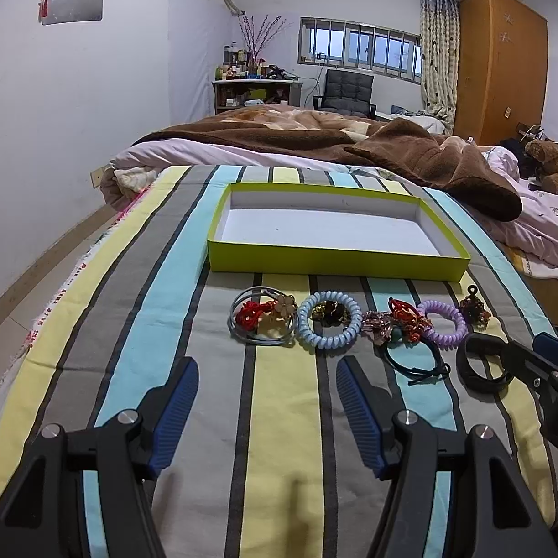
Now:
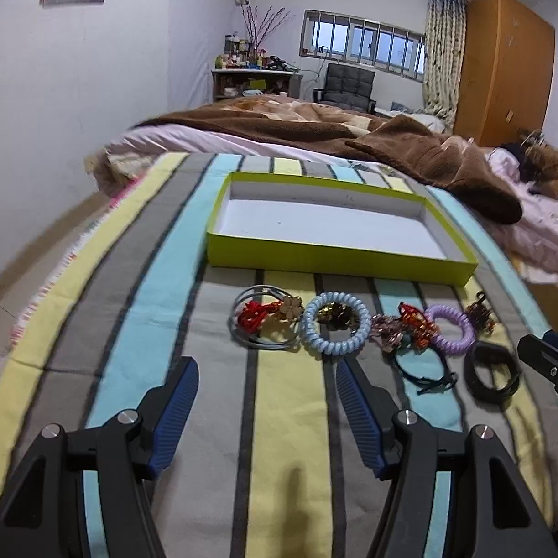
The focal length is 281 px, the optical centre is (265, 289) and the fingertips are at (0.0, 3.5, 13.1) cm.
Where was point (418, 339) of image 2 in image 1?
[409, 332]
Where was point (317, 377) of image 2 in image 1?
[310, 370]
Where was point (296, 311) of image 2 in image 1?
[290, 309]
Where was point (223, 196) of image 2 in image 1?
[223, 206]
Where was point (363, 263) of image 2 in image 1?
[358, 263]
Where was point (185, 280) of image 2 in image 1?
[188, 284]
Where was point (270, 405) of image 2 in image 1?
[267, 396]
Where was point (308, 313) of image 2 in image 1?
[302, 311]
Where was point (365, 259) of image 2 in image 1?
[359, 259]
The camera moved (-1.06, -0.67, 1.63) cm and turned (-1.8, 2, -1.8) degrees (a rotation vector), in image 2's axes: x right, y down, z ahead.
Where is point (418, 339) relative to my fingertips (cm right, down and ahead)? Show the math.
Match in image 1: (409, 332)
Lens distortion: too large to triangulate
Depth ≈ 19.3 cm
Right of the camera ≈ 11.9 cm
Down from the camera ≈ 3.9 cm
From the fingertips = (right, down, depth) - fingertips = (11.9, 3.9, 19.3) - (0.0, 3.5, 13.1) = (11.9, 0.4, 6.2) cm
Between the fingers? no
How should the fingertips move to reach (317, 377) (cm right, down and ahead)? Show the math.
Match in image 1: (310, 370)
Lens distortion: small
Without the rotation = (310, 370) rotated by (1.8, -2, 1.8) degrees = (297, 361)
Parallax in x = 297 - 317 = -20 px
Pixels from centre = 297 - 265 = 32 px
Depth = (focal length * move right - pixels from centre * move ahead) / parallax = (281 * (-1.06) - 32 * 1.63) / (-20) = (-297.86 - 52.16) / (-20) = -350.02 / (-20) = 17.5 cm
Right of the camera ≈ 3.4 cm
Down from the camera ≈ 5.8 cm
From the fingertips = (right, down, depth) - fingertips = (3.4, 5.8, 17.5) - (0.0, 3.5, 13.1) = (3.4, 2.3, 4.4) cm
Between the fingers? no
